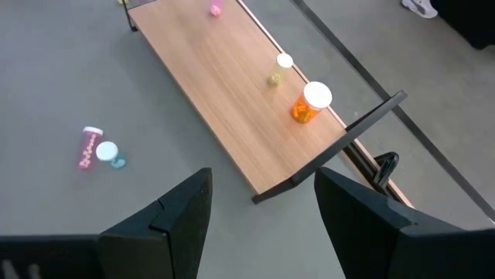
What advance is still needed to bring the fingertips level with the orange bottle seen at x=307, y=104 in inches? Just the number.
10.8

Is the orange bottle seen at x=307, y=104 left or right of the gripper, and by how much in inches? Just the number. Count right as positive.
+3.2

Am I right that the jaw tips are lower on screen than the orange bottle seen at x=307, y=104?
yes

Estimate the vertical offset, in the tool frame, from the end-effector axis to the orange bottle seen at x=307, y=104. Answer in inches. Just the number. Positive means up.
-1.1

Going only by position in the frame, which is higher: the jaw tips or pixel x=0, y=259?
the jaw tips

